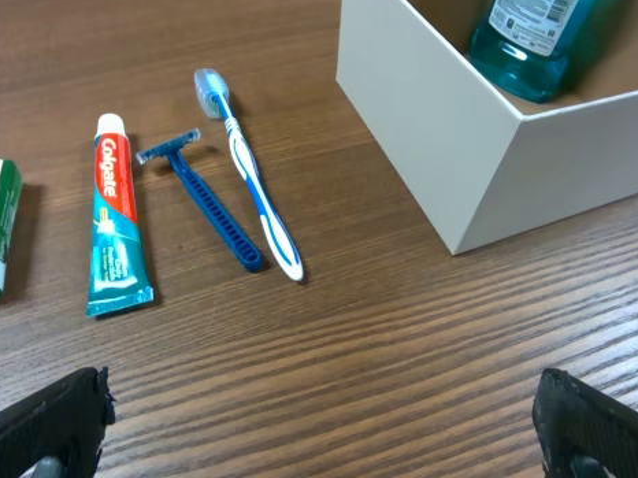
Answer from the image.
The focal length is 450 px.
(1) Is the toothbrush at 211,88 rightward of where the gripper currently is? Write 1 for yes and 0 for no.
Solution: 0
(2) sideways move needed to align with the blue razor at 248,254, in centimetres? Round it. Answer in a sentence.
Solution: Lining my fingers up with the blue razor at 248,254 takes a sideways move of 4 cm to the left.
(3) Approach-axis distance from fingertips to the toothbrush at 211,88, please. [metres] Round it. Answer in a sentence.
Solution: Only counting the approach direction, the toothbrush at 211,88 is forward of the fingertip plane by 0.26 m.
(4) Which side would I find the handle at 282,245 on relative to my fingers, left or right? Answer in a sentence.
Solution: The lateral correction needed for the handle at 282,245 is to the left.
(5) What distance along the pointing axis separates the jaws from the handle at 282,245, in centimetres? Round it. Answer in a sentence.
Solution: The axial distance from the jaws to the handle at 282,245 is 15 cm.
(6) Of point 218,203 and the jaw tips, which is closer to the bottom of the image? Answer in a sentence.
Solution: The jaw tips are nearer the bottom of the image than point 218,203.
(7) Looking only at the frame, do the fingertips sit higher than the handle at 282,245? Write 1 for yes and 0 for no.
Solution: 0.
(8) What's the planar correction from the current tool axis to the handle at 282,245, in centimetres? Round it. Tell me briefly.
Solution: Move 2 cm to the left and 5 cm down.
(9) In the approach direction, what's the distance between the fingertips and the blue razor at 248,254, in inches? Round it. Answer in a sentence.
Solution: The forward offset of the blue razor at 248,254 from the gripper's fingertips along the tool axis is 6 in.
